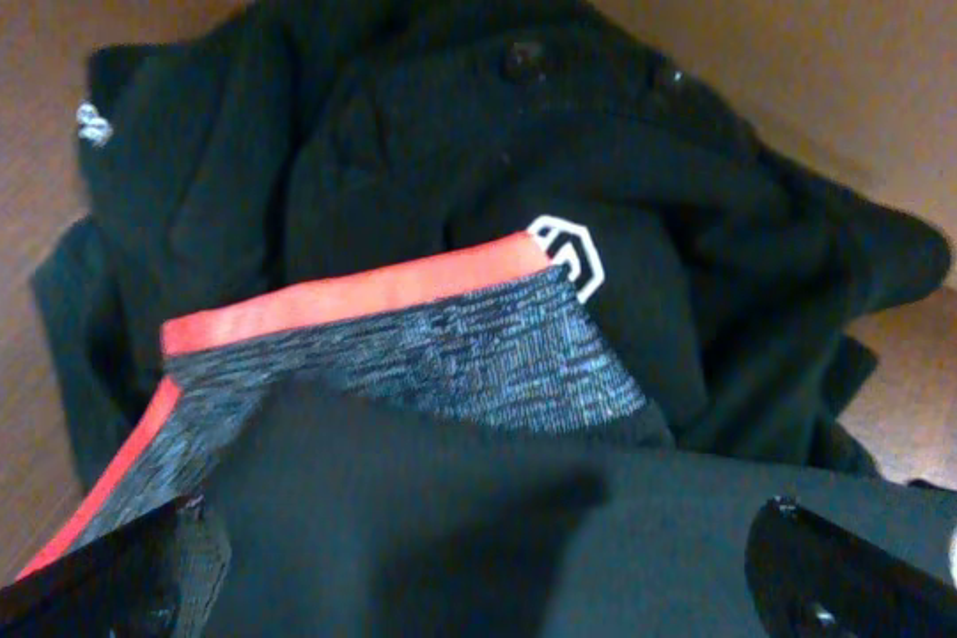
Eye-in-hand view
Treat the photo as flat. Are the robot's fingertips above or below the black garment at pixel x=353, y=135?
Below.
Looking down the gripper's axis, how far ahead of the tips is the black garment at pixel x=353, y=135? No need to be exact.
About 7 centimeters.
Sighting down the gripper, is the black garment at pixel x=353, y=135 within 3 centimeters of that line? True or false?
False
